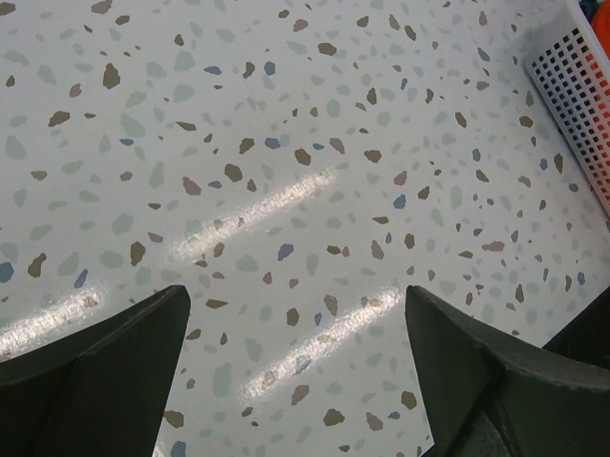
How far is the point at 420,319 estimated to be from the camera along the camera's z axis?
126 mm

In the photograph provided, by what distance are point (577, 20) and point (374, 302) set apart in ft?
1.15

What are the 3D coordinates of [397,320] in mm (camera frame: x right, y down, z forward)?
(92, 92, 382)

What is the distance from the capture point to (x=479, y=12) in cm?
49.0

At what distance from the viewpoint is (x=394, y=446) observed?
1.176 ft

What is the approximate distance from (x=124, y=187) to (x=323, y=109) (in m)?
0.21

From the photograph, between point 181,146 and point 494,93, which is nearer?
point 181,146

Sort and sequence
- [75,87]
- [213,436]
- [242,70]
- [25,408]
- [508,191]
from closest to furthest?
[25,408]
[213,436]
[75,87]
[242,70]
[508,191]

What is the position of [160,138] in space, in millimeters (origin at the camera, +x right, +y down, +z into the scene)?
(-131, -82, 356)

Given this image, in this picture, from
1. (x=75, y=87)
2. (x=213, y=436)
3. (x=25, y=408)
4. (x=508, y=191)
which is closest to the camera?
(x=25, y=408)

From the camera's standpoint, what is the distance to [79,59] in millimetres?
350

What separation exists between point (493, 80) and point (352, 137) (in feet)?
0.71

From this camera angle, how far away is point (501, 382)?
73 millimetres

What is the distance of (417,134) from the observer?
43.0 centimetres

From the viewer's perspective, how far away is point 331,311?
36.7 cm

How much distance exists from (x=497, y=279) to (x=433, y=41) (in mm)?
291

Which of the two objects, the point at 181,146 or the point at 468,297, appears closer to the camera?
the point at 181,146

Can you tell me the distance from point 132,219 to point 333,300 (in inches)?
7.66

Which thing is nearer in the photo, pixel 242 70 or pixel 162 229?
pixel 162 229

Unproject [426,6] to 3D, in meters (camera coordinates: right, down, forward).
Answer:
(0.149, -0.272, 0.468)

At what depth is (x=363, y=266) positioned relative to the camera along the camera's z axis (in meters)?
0.38

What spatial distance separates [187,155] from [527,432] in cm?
34.5

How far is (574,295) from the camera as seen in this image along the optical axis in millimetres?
446
